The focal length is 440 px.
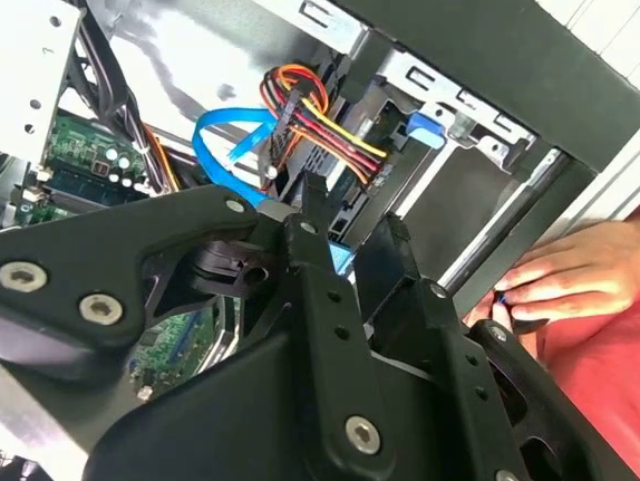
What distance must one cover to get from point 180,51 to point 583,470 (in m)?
0.317

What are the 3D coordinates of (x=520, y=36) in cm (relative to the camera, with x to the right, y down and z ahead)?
(7.4, -7.5, 16.2)

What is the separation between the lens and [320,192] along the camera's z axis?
0.145 meters

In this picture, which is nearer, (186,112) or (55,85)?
(55,85)

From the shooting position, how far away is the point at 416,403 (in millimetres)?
83

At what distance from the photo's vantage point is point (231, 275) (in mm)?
114

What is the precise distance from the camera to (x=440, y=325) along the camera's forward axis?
0.106 meters

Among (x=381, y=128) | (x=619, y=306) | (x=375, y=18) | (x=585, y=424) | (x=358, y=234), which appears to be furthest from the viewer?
(x=619, y=306)

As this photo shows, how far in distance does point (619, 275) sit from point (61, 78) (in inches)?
18.84

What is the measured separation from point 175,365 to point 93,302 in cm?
38.4

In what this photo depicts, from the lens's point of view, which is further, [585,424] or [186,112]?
[186,112]

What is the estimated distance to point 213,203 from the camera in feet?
0.353

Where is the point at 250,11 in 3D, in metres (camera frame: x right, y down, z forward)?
(-0.047, -0.155, 0.297)

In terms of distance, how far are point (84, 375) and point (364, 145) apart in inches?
6.10

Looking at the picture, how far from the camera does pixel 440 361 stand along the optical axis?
9.2cm

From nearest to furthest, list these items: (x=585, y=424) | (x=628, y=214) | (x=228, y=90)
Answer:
(x=585, y=424), (x=228, y=90), (x=628, y=214)

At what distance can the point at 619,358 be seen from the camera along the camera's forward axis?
0.600 metres

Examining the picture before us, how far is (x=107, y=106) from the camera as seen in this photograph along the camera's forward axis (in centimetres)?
20.9

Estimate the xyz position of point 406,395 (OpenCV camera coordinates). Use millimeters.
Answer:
(16, 29, 84)

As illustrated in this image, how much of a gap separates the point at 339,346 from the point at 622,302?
1.523ft

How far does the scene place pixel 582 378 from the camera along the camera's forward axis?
2.082 ft

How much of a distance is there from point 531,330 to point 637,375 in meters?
0.229
